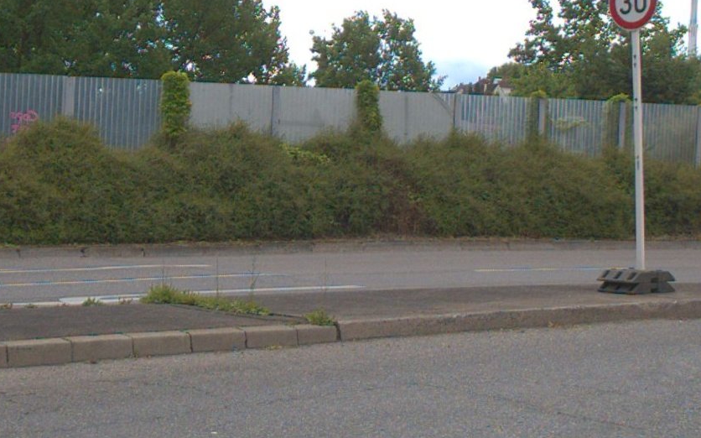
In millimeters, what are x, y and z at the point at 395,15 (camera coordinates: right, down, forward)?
(2402, -10442, 73143)

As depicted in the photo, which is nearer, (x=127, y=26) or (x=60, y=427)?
(x=60, y=427)

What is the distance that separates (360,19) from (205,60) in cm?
2161

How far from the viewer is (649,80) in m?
37.9

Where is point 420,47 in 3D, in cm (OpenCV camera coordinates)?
(383, -904, 7506)

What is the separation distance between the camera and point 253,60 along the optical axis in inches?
1765

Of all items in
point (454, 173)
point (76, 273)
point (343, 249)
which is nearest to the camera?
point (76, 273)

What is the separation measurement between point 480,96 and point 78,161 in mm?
8868

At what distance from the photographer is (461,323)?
11.8m

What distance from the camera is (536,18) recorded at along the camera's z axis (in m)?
61.3

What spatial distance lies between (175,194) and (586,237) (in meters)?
8.28

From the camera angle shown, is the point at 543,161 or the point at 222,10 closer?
the point at 543,161

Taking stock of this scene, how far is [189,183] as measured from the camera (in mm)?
21945

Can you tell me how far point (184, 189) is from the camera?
21818 mm

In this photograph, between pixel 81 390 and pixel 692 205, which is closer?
pixel 81 390

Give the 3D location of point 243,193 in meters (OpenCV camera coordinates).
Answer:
(-1.76, -0.40, 22.20)

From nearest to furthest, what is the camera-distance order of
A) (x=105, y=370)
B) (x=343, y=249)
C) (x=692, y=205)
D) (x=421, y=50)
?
(x=105, y=370), (x=343, y=249), (x=692, y=205), (x=421, y=50)

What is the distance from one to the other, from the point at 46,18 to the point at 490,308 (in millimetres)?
31782

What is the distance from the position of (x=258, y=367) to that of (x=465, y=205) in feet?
49.3

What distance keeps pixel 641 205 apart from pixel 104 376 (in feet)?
62.5

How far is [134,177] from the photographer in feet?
70.2

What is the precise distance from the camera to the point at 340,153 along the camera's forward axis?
2422cm

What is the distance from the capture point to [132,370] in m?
9.21
